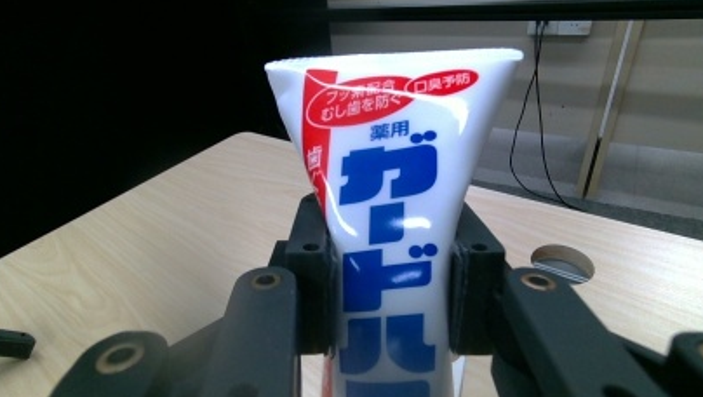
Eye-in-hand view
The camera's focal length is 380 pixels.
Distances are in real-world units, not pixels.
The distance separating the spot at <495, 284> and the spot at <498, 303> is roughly 0.4 cm.
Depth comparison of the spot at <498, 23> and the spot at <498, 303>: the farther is the spot at <498, 23>.
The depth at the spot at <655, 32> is 104.0 cm.
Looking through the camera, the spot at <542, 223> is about 38.1 cm away.
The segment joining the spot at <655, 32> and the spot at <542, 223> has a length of 103.6 cm.
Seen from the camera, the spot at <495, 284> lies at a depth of 7.7 cm.
